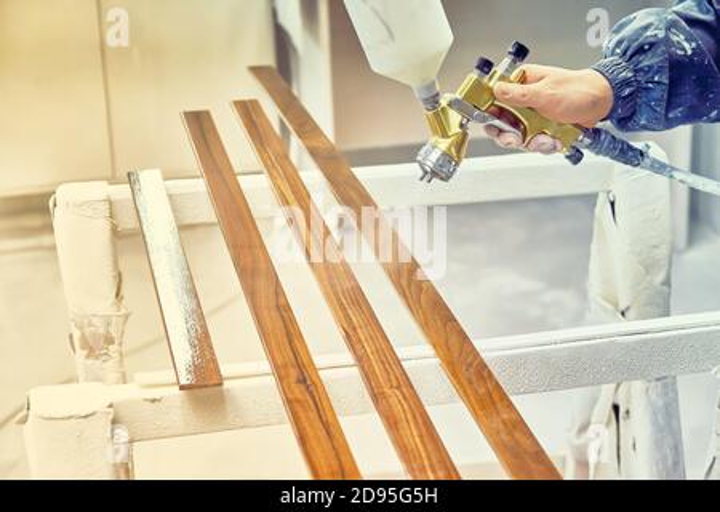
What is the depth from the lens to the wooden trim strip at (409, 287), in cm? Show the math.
Edge pixels: (266, 66), (536, 479)
True span across the line of sight ~ 37.8 cm
Apparent span = sqrt((536 - 266)**2 + (479 - 66)**2) = 493 px
Focal length ~ 1220 px
Distance from the camera = focal length * true span / apparent span = 1220 * 37.8 / 493 = 93.5 cm
